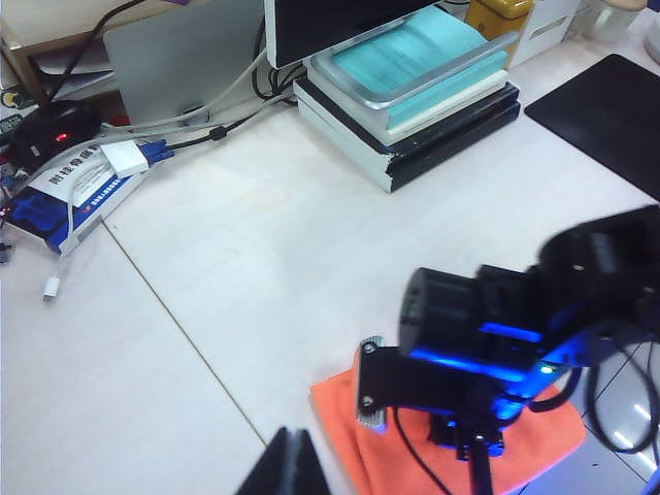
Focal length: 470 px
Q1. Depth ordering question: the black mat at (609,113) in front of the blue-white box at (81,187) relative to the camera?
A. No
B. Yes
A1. A.

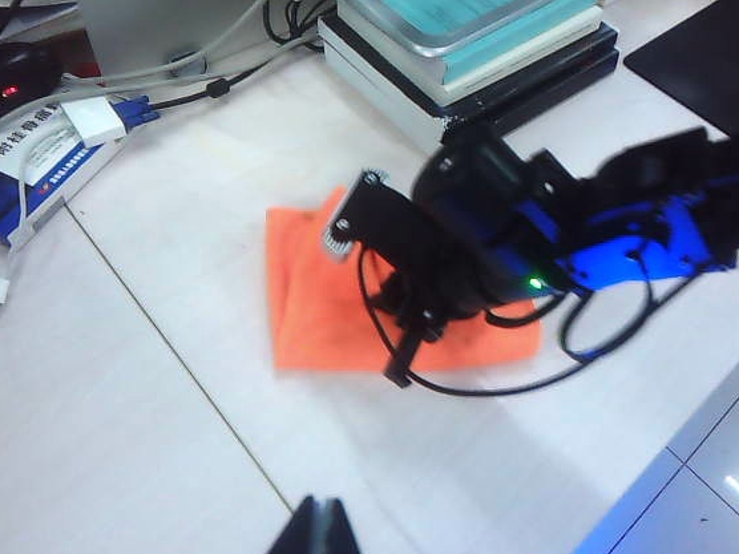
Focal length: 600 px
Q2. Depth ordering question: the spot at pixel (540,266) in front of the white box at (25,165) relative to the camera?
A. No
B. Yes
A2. B.

